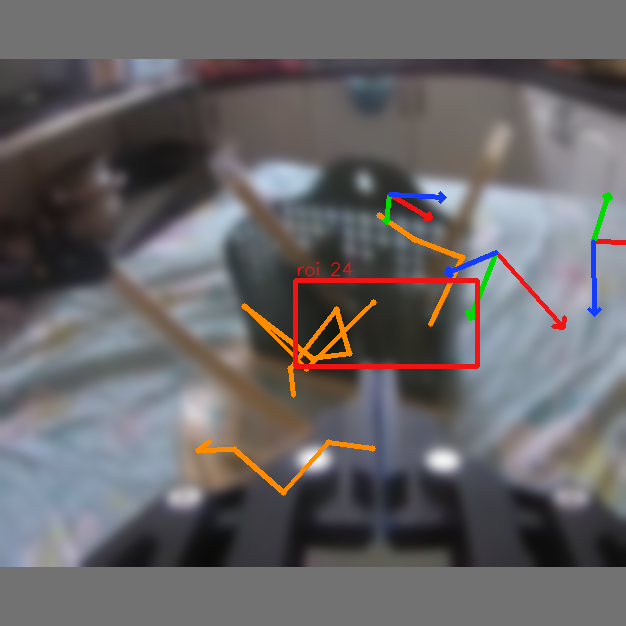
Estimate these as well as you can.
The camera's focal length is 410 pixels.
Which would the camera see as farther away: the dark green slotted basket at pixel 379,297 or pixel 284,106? The farther one is pixel 284,106.
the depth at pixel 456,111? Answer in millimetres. Approximately 1409 mm.
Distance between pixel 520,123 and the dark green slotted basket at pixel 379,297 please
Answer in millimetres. roughly 1474 mm
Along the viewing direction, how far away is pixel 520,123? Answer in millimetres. I'd say 1321 mm.
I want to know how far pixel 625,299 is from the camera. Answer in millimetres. 351 mm from the camera.
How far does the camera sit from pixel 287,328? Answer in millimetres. Its depth is about 338 mm.
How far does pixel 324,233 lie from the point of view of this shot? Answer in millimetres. It's roughly 351 mm from the lens.
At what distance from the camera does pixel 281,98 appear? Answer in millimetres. Pixel 281,98 sits about 1449 mm away.
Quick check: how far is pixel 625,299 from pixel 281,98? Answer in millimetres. 1450 mm or so.
